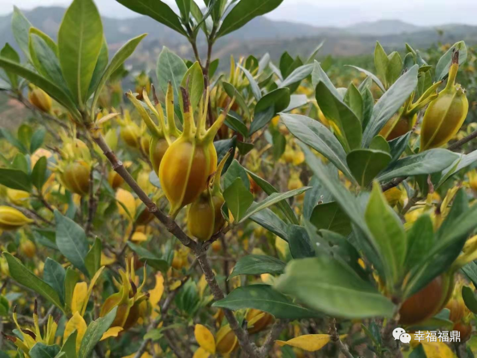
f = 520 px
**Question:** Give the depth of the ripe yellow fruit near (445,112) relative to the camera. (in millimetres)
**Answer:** 257 mm

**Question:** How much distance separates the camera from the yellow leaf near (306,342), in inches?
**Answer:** 10.1 in

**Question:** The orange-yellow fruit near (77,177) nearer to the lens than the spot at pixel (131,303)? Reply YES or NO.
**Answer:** NO

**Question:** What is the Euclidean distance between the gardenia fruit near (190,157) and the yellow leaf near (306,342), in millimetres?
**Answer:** 110 mm

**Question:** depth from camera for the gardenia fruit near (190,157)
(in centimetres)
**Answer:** 21.9 cm

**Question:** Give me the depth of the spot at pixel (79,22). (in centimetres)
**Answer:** 21.1 cm

